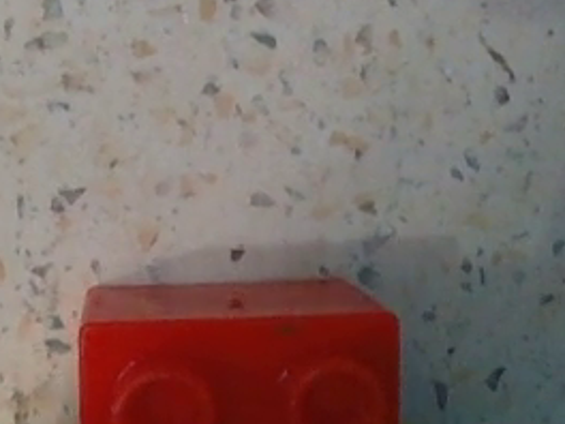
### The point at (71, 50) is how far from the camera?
It's 9.3 cm away.

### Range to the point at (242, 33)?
About 9.7 cm.

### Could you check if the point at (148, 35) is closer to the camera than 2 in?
No

